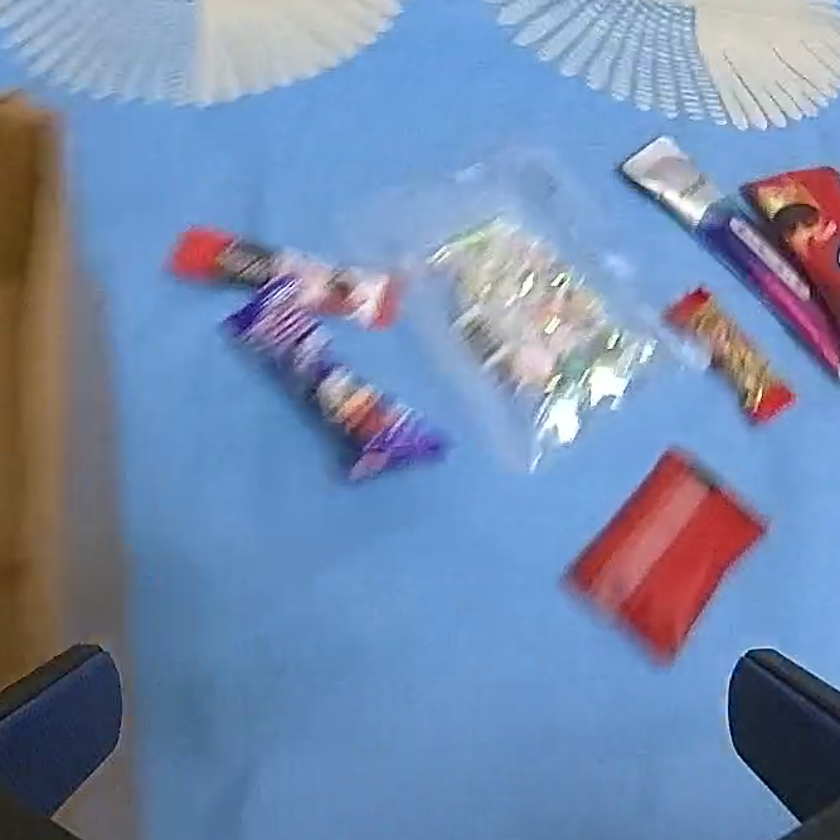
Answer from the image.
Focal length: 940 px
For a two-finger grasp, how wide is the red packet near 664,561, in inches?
The red packet near 664,561: about 2.1 in.

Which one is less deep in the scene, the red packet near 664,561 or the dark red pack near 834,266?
The red packet is in front.

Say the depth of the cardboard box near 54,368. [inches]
The cardboard box near 54,368 sits about 9.7 in away.

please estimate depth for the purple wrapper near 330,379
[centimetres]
About 36.3 cm.

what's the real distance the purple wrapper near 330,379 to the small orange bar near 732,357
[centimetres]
Best guess: 18.5 cm.

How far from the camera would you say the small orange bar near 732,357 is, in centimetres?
Estimated at 41.4 cm.

